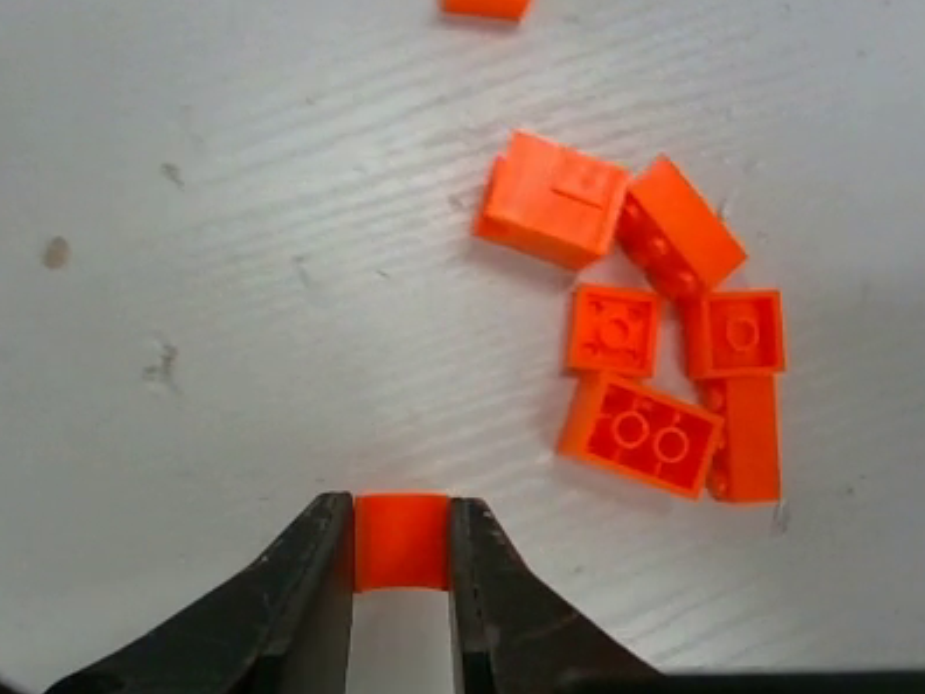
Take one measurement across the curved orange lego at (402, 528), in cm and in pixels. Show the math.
True size ≈ 1.5 cm
Edges: (402, 494), (402, 587)
Size in pixels = 587 - 494 = 93 px
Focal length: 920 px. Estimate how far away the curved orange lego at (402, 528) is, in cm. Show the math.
Distance from the camera = focal length × true size / size in pixels = 920 × 1.5 / 93 = 14.8 cm
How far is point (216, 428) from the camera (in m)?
0.163
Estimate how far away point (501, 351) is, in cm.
17.1
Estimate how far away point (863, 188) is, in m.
0.184
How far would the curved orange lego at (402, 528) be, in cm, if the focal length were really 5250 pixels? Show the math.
Distance from the camera = focal length × true size / size in pixels = 5250 × 1.5 / 93 = 84.7 cm
